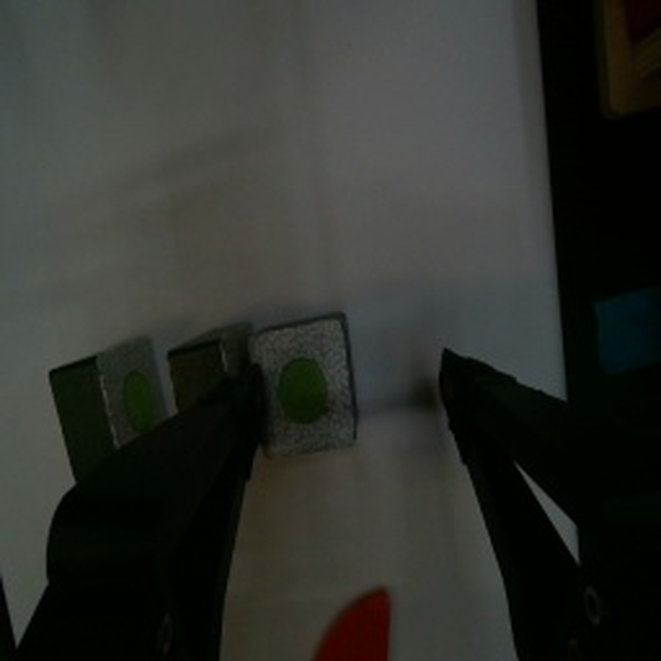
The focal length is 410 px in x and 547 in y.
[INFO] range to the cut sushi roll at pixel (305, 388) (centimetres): 15.4
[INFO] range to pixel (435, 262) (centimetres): 16.7
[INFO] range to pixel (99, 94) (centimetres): 17.1
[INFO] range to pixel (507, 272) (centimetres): 16.5
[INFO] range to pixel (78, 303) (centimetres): 17.8
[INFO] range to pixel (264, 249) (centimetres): 17.1
